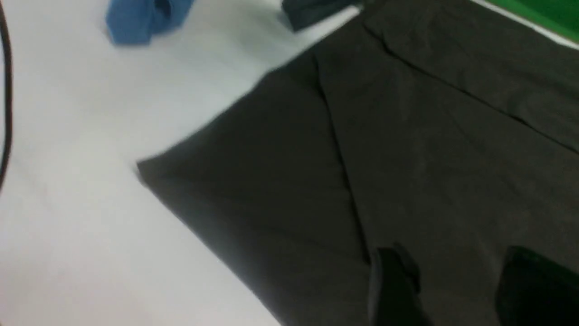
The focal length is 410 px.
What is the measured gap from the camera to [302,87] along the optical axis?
20.51 inches

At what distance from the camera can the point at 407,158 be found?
0.457m

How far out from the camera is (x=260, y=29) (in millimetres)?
585

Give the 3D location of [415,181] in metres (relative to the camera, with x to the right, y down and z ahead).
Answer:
(0.126, 0.012, 0.441)

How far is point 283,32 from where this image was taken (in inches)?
22.78

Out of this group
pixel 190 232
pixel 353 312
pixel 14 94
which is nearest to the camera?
pixel 353 312

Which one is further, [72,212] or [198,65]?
[198,65]

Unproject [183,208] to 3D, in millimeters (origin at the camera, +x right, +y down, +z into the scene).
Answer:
(-122, 41, 441)

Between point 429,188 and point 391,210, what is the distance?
5.0cm

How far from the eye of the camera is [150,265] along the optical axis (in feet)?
1.347

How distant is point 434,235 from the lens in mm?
408

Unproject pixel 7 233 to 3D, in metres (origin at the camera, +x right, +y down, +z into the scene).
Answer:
(-0.309, 0.067, 0.436)

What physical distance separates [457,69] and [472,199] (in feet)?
0.603

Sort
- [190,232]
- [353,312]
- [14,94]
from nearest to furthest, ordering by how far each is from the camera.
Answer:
[353,312] < [190,232] < [14,94]

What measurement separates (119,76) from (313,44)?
0.866ft

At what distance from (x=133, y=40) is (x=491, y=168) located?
1.620 feet

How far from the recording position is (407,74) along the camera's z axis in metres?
0.522

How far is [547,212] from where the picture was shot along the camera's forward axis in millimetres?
414

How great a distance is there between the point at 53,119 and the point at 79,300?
0.244 meters

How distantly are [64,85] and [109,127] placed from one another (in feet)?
0.353

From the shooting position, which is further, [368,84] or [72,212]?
[368,84]

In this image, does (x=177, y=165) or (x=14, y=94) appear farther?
(x=14, y=94)

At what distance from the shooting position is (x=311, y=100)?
51.0 centimetres
